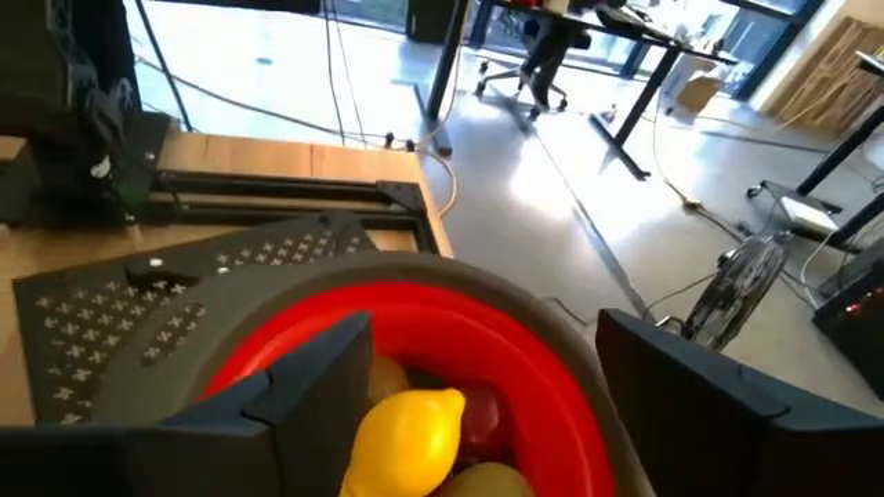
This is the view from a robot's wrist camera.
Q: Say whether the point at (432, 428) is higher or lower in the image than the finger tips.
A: The point at (432, 428) is lower in the image.
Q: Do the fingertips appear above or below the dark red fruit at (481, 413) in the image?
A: In the image, the fingertips are above the dark red fruit at (481, 413).
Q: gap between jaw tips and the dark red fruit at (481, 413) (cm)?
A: The gap is 14 cm.
